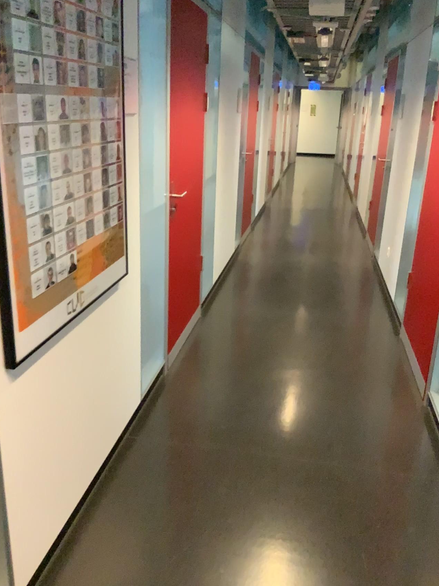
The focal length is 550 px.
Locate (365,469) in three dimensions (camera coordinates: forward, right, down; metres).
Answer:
(2.53, 0.67, 0.81)

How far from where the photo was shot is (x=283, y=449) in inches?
104

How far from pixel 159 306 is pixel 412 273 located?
1.58 metres

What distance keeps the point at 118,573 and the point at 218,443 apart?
2.80 ft

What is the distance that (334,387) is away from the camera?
3.24 meters

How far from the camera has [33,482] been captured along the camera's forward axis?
5.67 ft

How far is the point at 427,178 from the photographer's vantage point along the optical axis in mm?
3477

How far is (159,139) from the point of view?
2.86m

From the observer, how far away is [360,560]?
79.3 inches

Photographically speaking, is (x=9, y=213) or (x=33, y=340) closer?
(x=9, y=213)

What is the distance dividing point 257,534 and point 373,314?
2.64m

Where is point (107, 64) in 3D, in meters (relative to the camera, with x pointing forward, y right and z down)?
(1.93, -0.39, -0.80)

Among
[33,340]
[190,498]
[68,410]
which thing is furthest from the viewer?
[190,498]

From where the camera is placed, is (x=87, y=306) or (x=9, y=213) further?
(x=87, y=306)

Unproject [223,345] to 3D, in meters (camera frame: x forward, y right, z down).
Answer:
(3.77, 0.03, 0.36)

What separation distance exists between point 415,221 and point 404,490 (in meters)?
2.24

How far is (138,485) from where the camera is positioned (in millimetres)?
2361

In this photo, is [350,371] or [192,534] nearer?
[192,534]

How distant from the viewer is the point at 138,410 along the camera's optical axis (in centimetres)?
292

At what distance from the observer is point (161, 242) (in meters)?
3.06

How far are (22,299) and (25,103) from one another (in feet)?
1.70

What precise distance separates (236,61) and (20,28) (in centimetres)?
377

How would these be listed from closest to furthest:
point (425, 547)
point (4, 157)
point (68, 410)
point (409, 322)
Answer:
point (4, 157), point (68, 410), point (425, 547), point (409, 322)
